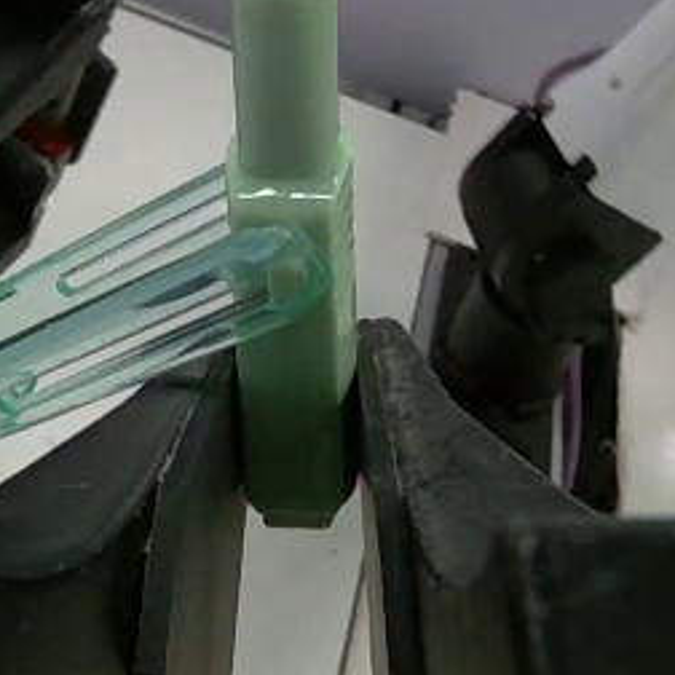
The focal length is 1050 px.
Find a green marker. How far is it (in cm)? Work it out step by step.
Pixel: (293, 159)
Edges: (228, 184), (351, 182)
Span in pixels = √((351 − 228)² + (184 − 182)²) = 123 px
Actual span ≈ 1.3 cm
Distance from the camera = focal length × actual span / span in pixels = 1050 × 1.3 / 123 = 11.1 cm
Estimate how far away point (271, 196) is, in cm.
11.0
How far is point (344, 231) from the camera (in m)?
0.116
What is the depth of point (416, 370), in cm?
11.8
